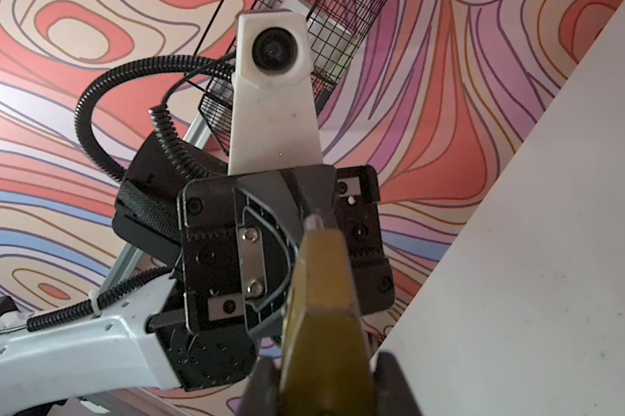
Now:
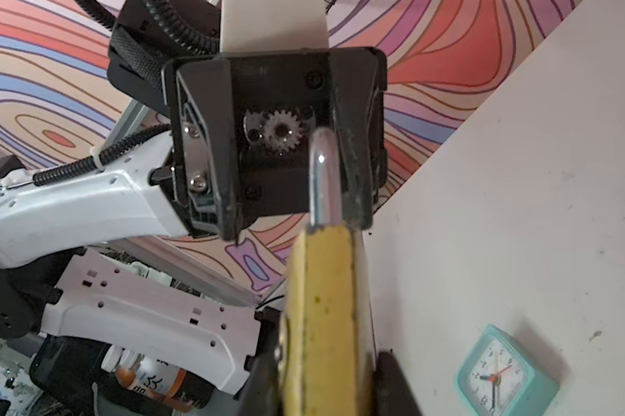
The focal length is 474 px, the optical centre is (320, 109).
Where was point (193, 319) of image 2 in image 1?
out of view
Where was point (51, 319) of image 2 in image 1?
out of view
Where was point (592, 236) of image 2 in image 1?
[591, 338]
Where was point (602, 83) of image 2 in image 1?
[577, 179]
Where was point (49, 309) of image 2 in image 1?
out of view
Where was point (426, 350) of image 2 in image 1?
out of view
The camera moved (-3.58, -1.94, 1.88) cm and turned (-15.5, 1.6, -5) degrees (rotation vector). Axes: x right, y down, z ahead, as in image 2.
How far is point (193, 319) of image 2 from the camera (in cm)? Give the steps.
Match in image 1: out of view, so can't triangulate
Estimated depth ≈ 45.4 cm
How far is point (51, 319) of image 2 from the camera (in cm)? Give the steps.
Match in image 1: out of view, so can't triangulate
Estimated depth ≈ 40.7 cm
